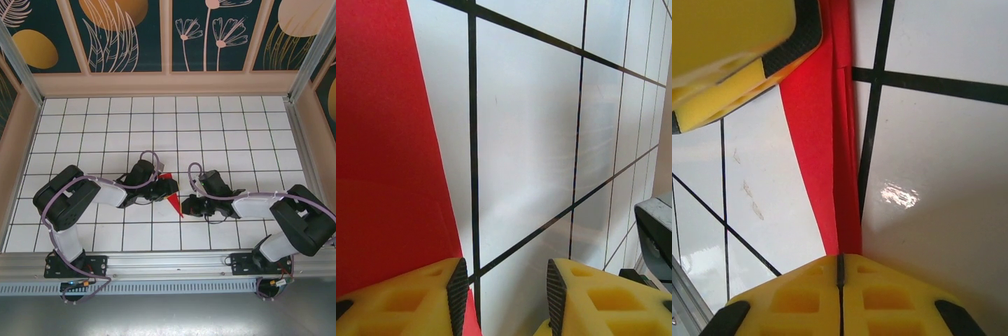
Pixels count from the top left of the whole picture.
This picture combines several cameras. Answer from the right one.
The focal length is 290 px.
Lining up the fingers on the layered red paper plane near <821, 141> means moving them 0.7 cm to the left and 3.6 cm up.
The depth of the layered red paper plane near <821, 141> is 9.8 cm.
